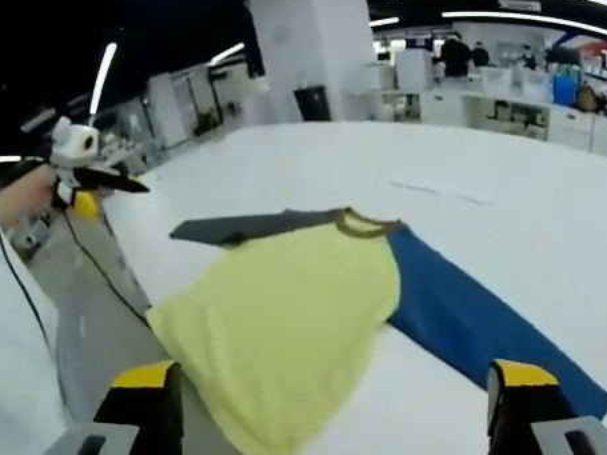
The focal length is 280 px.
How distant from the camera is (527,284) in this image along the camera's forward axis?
0.983 feet

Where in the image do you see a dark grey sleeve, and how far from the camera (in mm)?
(234, 230), 641 mm

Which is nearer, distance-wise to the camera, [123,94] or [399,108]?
[399,108]

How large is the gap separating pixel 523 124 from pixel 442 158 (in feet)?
13.149

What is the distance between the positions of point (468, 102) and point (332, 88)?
1419mm

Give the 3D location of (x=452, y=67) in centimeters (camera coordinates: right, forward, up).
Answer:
(203.5, 314.2, 232.7)

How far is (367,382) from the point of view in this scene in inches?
10.49

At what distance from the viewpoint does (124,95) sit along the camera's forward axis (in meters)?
4.379

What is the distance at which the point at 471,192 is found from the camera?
0.543m

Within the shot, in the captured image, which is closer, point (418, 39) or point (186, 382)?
point (186, 382)

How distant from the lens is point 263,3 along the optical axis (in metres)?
2.690

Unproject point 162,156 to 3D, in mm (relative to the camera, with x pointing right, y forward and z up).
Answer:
(-2918, 5181, 1460)

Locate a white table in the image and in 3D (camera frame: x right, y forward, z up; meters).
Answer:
[538,242], at (0.395, 0.358, -0.020)

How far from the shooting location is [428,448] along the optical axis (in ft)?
0.595

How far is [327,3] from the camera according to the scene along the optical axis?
2.407 metres

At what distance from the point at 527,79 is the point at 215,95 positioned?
5.641m

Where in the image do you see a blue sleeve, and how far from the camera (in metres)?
[479, 330], 0.274 metres

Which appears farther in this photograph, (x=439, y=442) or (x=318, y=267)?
(x=318, y=267)

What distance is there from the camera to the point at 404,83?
2272 mm

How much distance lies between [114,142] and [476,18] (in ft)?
26.702
